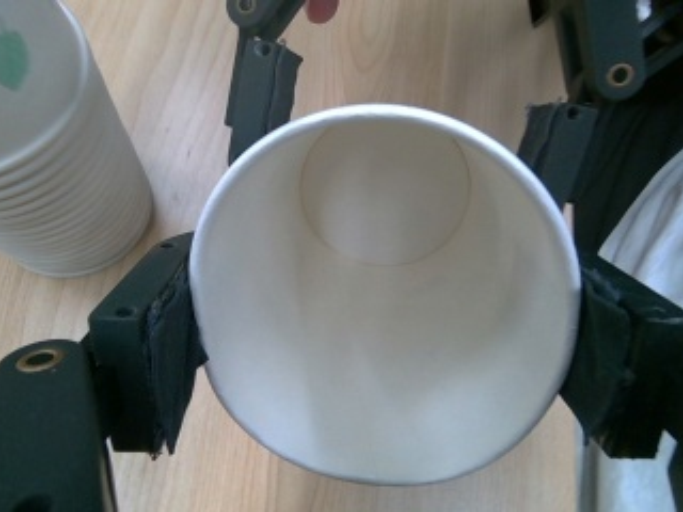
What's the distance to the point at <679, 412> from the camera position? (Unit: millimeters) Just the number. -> 72
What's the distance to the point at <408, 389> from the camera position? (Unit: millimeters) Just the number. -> 108
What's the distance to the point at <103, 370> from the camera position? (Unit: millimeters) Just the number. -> 70
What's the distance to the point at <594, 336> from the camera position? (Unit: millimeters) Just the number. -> 80
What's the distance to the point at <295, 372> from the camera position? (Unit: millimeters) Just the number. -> 107
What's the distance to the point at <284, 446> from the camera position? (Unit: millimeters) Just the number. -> 92
